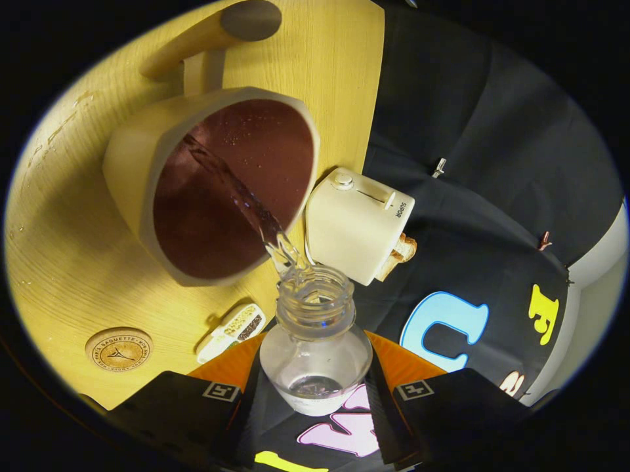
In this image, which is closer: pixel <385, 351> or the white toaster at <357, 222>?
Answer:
pixel <385, 351>
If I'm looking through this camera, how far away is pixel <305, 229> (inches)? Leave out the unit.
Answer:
16
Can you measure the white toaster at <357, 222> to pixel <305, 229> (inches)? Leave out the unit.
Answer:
5
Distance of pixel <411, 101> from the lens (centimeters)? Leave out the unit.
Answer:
70
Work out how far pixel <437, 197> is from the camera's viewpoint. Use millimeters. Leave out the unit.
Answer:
861
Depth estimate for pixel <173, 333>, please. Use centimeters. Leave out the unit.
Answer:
22
